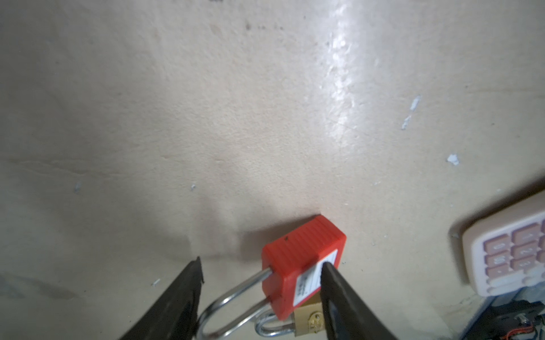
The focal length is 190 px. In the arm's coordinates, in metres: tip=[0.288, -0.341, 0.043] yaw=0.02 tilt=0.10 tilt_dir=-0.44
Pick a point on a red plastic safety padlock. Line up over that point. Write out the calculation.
Red plastic safety padlock: at (294, 257)
Where the gripper would land: (255, 227)
Offset right in the image ≈ 0.018 m
Offset up in the image ≈ 0.002 m
Image right, in the arm's axes = (cos(yaw), sin(yaw)) = (cos(0.02), sin(0.02)) = (1.000, 0.020)
Image up, in the arm's axes = (-sin(yaw), cos(yaw)) = (-0.020, 1.000)
Move = offset right × image right + offset up × image up = 0.018 × (1.000, 0.020) + 0.002 × (-0.020, 1.000) = (0.018, 0.002) m
New position = tip + move = (0.288, -0.341) + (0.018, 0.002) = (0.306, -0.339) m
Distance to move = √(0.018² + 0.002²) = 0.018 m
Lined up before moving (within 0.02 m)? 0.018 < 0.02, so yes
